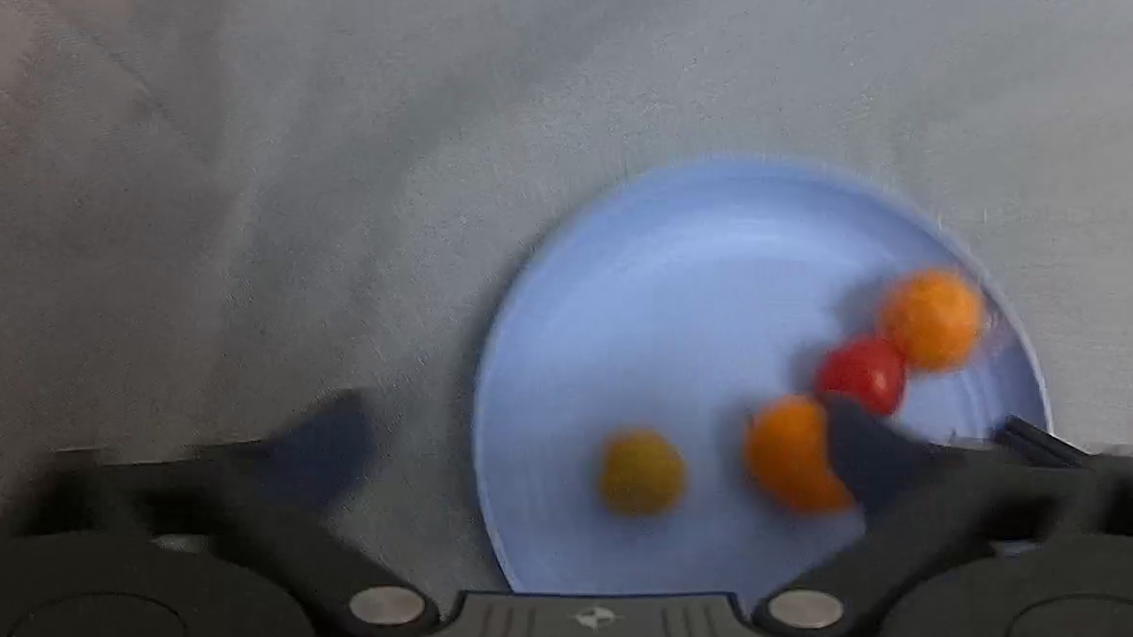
1. Looking at a transparency of this image from the side where it reads correctly, is the orange located at (933, 314) to the right or left?
right
2. Picture this frame reflected across its vertical center line. On which side of the small yellow fruit located at (640, 470), right or left, does the red tomato located at (863, 371) land?
left
3. A tool is carried from the red tomato located at (863, 371) straight over to the small yellow fruit located at (640, 470). Does it head right or left in the picture?
left
